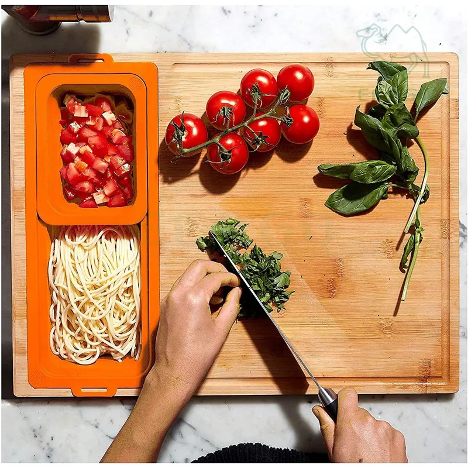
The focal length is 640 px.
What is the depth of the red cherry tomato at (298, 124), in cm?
61.2
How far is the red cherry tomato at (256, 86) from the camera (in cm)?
61.3
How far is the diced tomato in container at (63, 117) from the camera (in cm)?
65.1
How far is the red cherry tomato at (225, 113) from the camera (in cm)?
61.0
